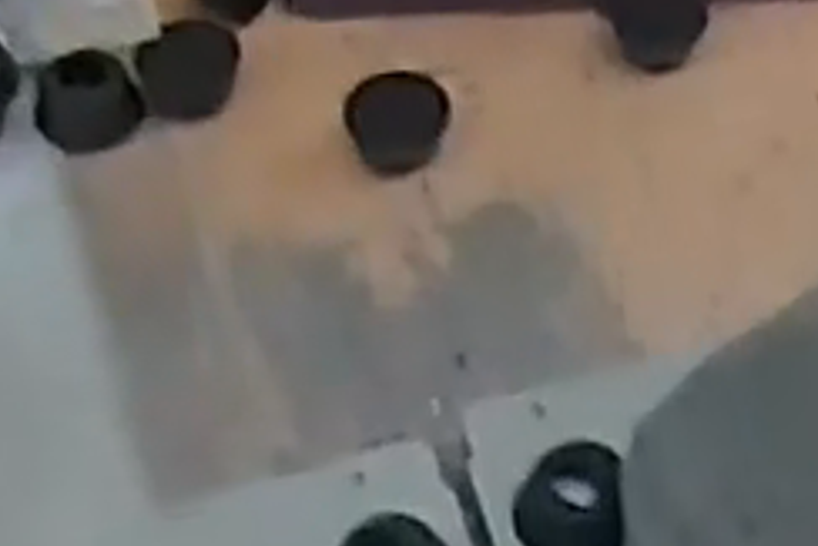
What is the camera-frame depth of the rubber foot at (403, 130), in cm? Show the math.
Edge pixels: (341, 116), (451, 116)
True size parallel to the image plane ≈ 2.6 cm
Size in pixels = 451 − 341 = 110 px
Focal length ≈ 2080 px
Distance from the camera = focal length × true size / size in pixels = 2080 × 2.6 / 110 = 49.2 cm
